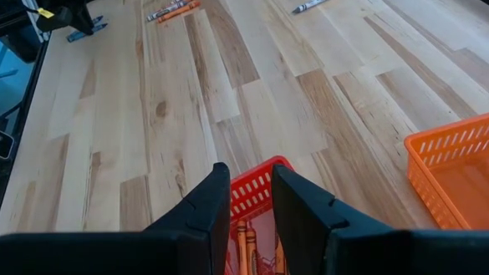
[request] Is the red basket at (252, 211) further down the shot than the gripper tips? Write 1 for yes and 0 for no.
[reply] 1
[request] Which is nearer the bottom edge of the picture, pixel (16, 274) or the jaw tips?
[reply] pixel (16, 274)
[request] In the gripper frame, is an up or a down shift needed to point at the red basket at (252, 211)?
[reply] down
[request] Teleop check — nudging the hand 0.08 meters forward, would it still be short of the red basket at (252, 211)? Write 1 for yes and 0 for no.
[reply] 1
